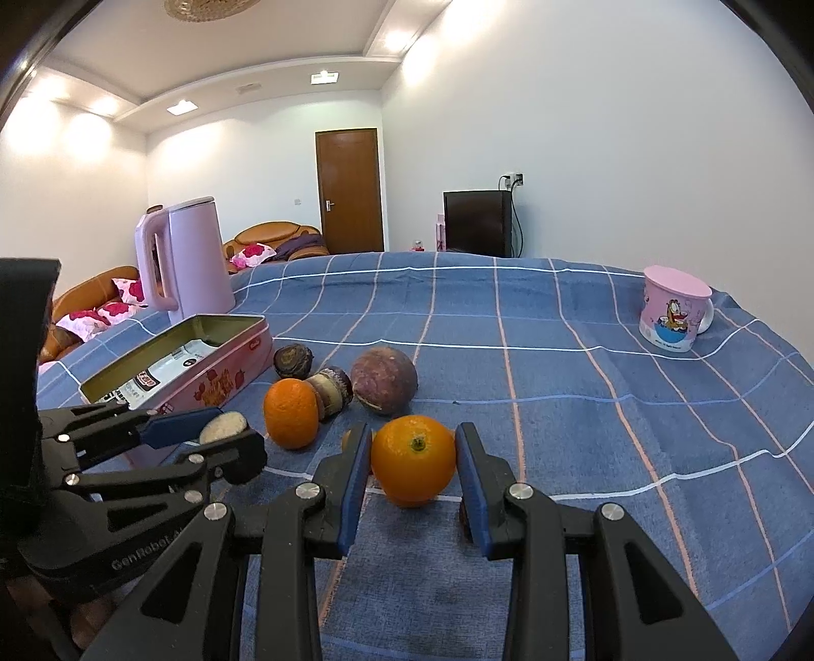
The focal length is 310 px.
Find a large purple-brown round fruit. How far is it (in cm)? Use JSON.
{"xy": [382, 375], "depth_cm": 21.1}
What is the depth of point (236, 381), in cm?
26.0
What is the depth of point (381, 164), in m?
3.917
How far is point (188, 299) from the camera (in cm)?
42.7
